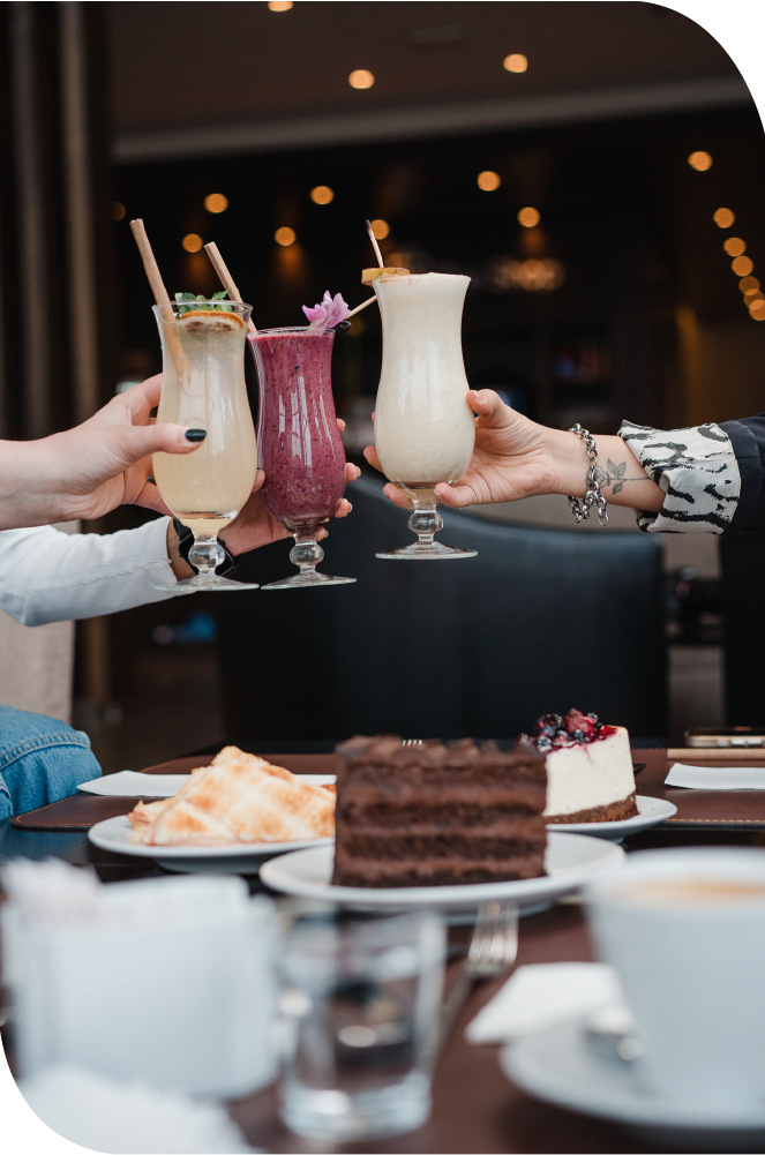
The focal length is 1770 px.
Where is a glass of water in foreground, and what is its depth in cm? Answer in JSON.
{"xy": [358, 1022], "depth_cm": 71.0}
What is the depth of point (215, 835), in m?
1.074
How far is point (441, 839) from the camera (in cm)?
94.8
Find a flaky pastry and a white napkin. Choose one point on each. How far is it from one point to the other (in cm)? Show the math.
Flaky pastry: pixel (237, 807), depth: about 108.5 cm
White napkin: pixel (545, 999), depth: about 80.3 cm
Gap in the image plane: about 17.0 cm
Depth gap = 108.5 - 80.3 = 28.2 cm
Straight-line distance = sqrt(gap in the image plane^2 + depth gap^2) = sqrt(17.0^2 + 28.2^2) = 32.9 cm
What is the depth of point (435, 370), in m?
1.423
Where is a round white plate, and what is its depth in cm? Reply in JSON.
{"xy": [524, 893], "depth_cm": 91.4}
